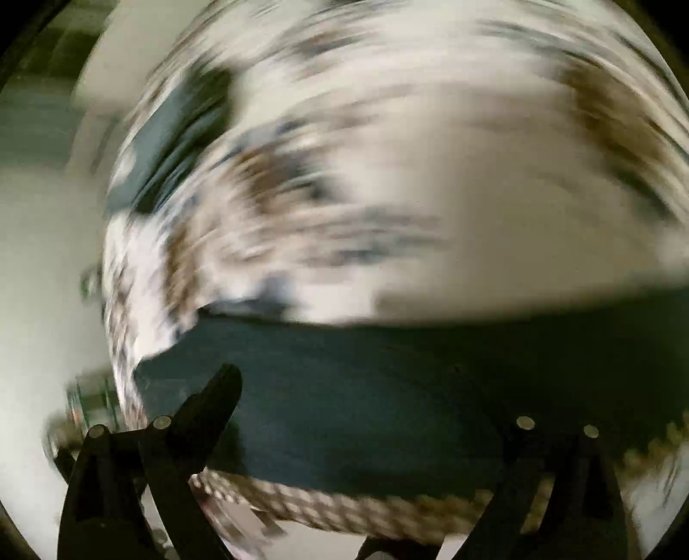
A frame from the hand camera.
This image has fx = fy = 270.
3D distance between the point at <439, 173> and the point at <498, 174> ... 0.050m
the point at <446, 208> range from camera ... 0.190m
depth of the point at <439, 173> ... 0.192m
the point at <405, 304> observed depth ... 0.208m
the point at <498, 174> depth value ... 0.167m
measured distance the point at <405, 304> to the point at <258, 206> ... 0.203m
